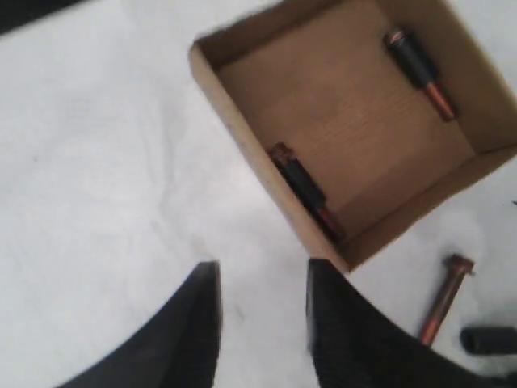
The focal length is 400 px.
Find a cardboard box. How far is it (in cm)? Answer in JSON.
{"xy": [302, 74], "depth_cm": 29.4}
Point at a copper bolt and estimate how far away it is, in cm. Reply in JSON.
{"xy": [458, 266], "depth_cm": 27.8}
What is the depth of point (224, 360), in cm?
25.5
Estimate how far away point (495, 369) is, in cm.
28.0
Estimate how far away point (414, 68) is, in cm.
29.2
